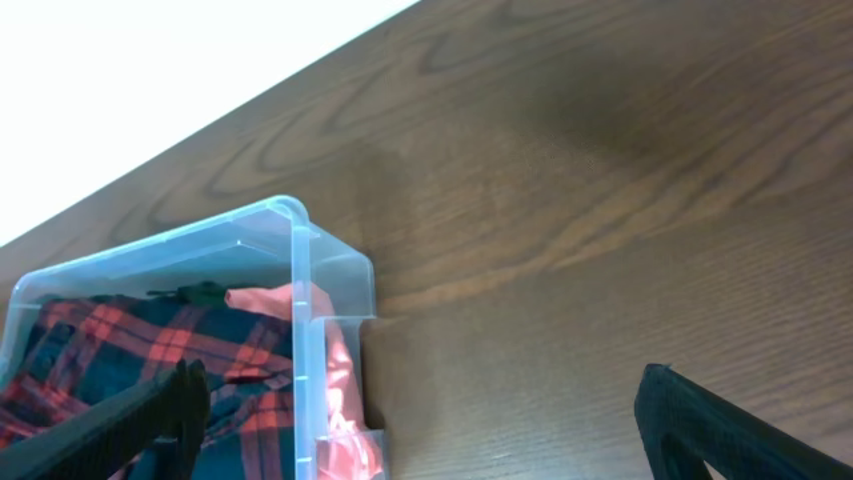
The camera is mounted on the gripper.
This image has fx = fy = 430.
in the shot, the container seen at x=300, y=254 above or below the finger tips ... above
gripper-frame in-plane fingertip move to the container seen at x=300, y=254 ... left by 9 centimetres, down by 7 centimetres
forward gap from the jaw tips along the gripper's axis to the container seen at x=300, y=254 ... 22 centimetres
